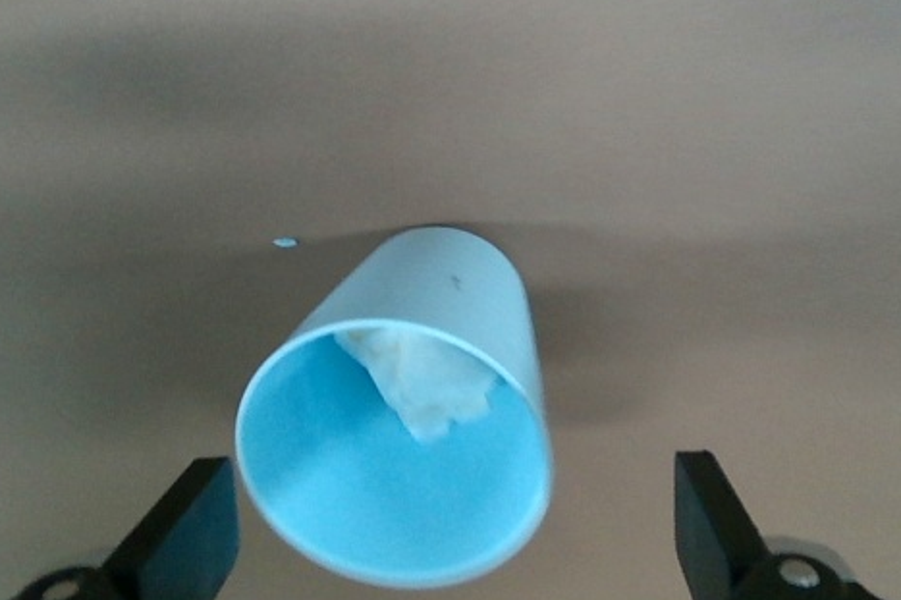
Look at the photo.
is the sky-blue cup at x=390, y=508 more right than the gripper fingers no
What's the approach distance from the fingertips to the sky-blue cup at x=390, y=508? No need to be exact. 3 cm
